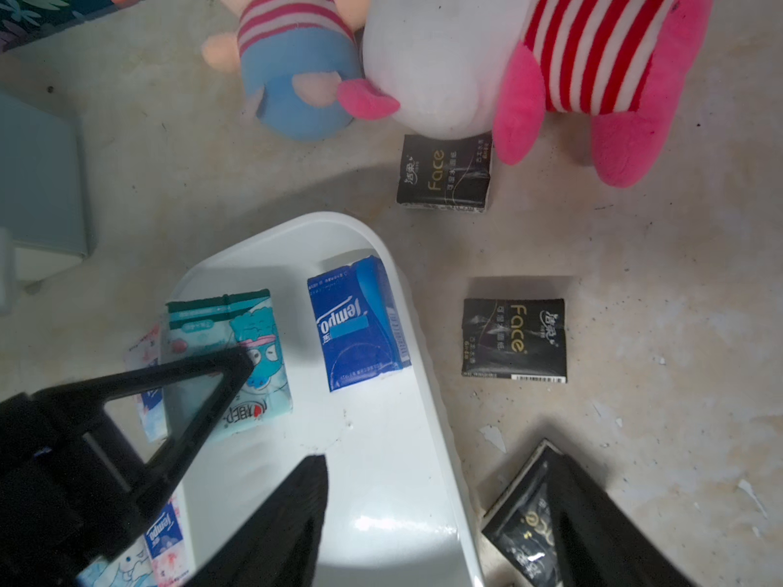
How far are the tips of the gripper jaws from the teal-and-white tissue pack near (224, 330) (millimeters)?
143 millimeters.
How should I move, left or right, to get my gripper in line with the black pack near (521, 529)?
Right.
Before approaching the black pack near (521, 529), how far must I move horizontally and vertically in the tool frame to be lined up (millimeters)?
Right by 55 millimeters / down by 110 millimeters.
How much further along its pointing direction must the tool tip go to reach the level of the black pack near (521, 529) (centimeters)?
4.8 centimeters.
